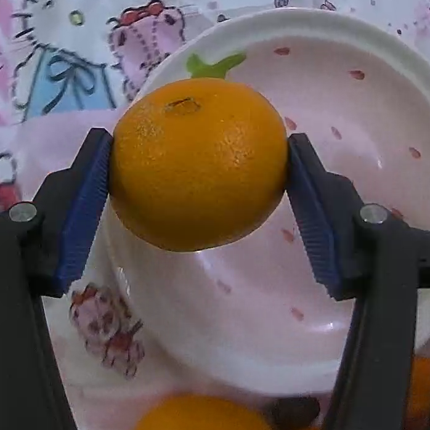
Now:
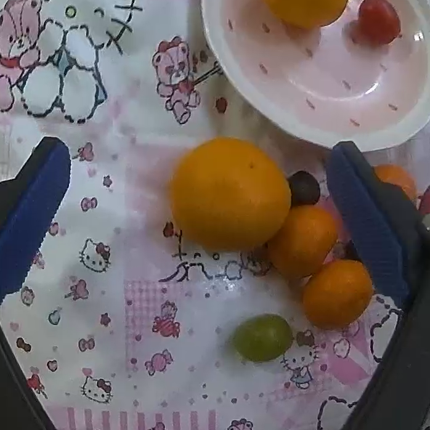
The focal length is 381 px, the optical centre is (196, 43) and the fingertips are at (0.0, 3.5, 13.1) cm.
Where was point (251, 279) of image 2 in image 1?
out of view
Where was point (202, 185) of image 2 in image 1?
out of view
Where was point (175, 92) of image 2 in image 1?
[110, 349]
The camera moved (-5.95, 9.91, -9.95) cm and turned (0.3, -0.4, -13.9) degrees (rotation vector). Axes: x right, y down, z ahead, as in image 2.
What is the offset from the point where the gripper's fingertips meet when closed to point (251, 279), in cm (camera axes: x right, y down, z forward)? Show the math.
Same point in image 1: out of view, so can't triangulate
Depth by eye ~ 18.5 cm
Right of the camera ~ 3.1 cm
Down from the camera ~ 13.4 cm
Offset = (right, down, depth) - fingertips = (3.1, 13.4, 18.5) - (0.0, 3.5, 13.1) = (3.1, 9.9, 5.4) cm
Between the fingers? no
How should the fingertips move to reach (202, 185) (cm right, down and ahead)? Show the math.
Same point in image 1: out of view, so can't triangulate
Depth by eye ~ 17.6 cm
Right of the camera ~ 0.3 cm
Down from the camera ~ 6.9 cm
Offset = (right, down, depth) - fingertips = (0.3, 6.9, 17.6) - (0.0, 3.5, 13.1) = (0.3, 3.4, 4.5) cm
Between the fingers? no
